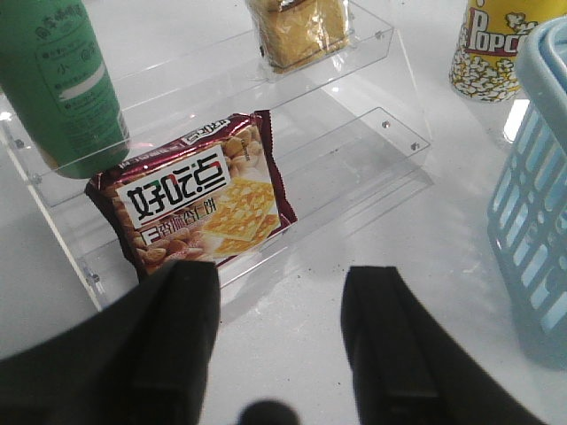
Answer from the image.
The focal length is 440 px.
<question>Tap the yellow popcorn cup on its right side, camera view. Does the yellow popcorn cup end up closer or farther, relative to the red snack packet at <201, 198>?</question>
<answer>closer</answer>
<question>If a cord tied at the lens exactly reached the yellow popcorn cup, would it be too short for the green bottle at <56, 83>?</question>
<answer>no</answer>
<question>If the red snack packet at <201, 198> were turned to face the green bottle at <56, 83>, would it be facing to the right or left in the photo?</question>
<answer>left</answer>
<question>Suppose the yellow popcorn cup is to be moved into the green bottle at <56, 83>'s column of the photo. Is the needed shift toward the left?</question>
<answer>yes</answer>
